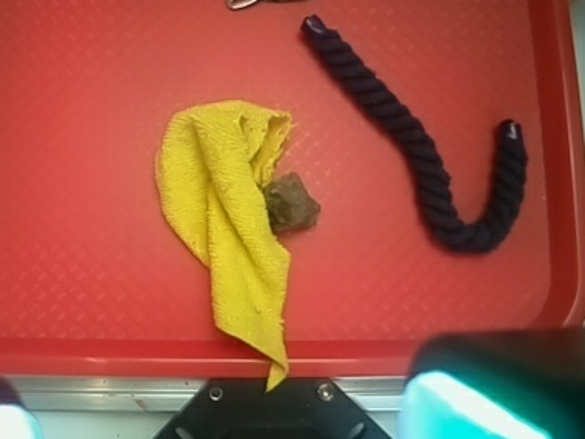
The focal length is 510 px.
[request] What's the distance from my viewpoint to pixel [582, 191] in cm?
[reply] 30.6 cm
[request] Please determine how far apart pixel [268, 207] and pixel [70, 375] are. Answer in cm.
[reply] 14.0 cm
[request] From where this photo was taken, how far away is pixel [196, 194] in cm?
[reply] 26.6 cm
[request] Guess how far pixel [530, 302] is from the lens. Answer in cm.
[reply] 30.7 cm
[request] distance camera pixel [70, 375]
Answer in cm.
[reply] 25.9 cm
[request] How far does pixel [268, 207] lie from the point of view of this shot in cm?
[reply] 26.8 cm
